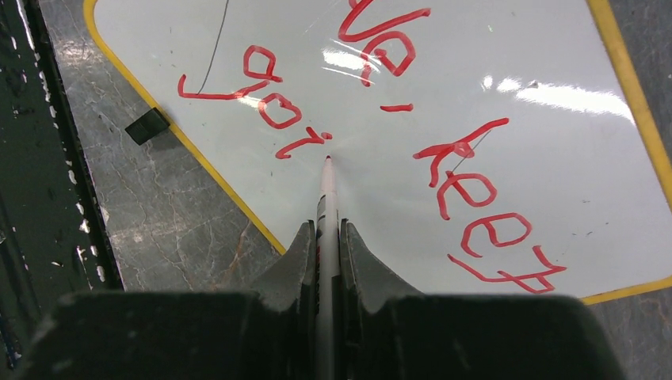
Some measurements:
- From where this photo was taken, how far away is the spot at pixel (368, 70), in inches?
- Its depth is about 6.4 in.
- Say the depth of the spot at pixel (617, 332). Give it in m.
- It's roughly 0.413 m from the lens.
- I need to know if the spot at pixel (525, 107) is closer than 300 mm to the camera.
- Yes
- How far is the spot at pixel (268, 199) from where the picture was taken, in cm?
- Roughly 22.2 cm from the viewpoint.
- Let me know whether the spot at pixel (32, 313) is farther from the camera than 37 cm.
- No
